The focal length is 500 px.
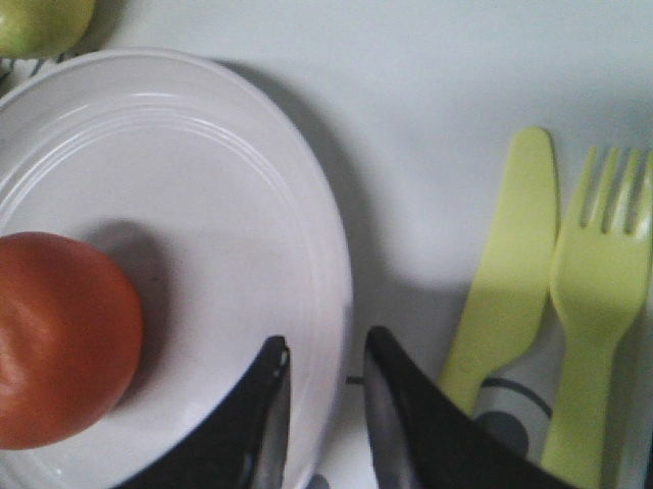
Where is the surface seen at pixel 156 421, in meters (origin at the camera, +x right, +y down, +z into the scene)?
(-0.061, 0.069, 0.185)

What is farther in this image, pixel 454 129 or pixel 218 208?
pixel 218 208

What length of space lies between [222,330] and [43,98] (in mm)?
125

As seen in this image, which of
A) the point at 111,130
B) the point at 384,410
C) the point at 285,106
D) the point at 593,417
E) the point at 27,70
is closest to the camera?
the point at 384,410

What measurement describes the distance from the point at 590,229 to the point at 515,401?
5.5cm

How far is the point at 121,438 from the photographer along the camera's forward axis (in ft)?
0.618

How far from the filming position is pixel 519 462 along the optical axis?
2.56 inches

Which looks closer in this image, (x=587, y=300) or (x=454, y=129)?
(x=587, y=300)

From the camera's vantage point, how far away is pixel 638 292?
0.456 feet

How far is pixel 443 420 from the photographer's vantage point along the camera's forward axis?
76mm

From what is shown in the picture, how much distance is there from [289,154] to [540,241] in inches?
3.63

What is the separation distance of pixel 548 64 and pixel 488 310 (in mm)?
83

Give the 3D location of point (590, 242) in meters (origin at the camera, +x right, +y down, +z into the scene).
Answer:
(0.077, 0.003, 0.146)

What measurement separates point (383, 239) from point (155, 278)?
0.297 feet

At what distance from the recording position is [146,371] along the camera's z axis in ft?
0.624

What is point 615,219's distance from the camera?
0.145 meters

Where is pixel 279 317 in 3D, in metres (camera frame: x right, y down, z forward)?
(-0.016, 0.030, 0.178)

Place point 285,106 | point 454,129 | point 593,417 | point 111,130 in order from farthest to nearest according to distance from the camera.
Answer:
point 111,130 → point 285,106 → point 454,129 → point 593,417

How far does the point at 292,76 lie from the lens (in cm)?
19.5

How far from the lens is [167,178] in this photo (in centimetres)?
20.4

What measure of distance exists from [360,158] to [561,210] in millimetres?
67

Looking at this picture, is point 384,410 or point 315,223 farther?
point 315,223

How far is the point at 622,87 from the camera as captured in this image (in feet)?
0.513
